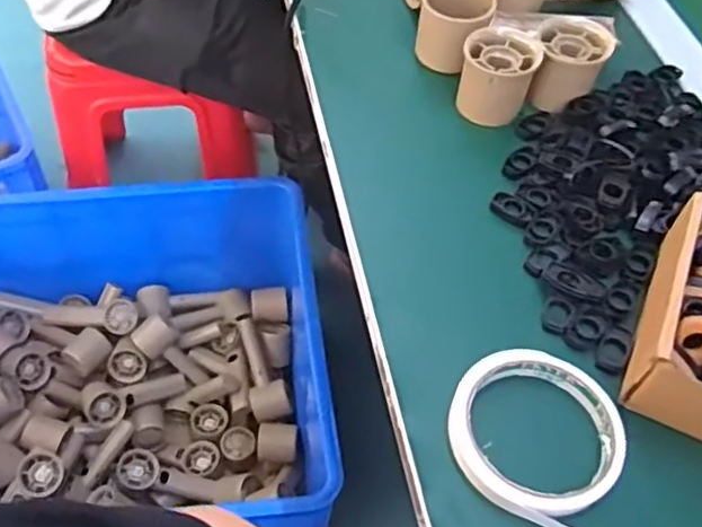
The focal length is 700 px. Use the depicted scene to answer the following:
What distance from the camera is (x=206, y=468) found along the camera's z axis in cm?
100.4

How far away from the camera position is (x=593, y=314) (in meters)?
0.454

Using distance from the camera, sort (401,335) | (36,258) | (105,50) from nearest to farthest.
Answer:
(401,335)
(105,50)
(36,258)

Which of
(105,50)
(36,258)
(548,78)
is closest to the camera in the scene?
(548,78)

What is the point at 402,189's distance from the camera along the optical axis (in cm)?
51.4

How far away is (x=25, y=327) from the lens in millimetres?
1042

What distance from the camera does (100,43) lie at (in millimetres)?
897

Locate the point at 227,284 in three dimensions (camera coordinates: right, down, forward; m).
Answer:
(-0.215, 0.036, 1.165)

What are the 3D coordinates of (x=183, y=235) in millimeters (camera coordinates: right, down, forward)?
(-272, -45, 1094)

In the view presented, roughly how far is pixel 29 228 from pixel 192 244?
9.72 inches

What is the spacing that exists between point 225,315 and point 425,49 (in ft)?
2.142

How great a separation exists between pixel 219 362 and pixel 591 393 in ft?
2.451

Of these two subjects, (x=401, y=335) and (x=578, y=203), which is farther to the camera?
(x=578, y=203)

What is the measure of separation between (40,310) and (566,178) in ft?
2.769

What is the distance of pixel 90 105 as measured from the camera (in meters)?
0.998

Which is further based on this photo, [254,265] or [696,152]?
[254,265]

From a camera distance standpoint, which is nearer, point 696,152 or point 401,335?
point 401,335

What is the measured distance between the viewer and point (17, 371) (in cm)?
95.0

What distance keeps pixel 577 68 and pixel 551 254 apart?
6.28 inches

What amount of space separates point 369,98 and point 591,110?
170 mm

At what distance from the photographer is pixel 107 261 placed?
1.117 m

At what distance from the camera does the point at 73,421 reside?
39.22 inches

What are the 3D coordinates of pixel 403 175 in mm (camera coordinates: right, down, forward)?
(36, -65, 519)
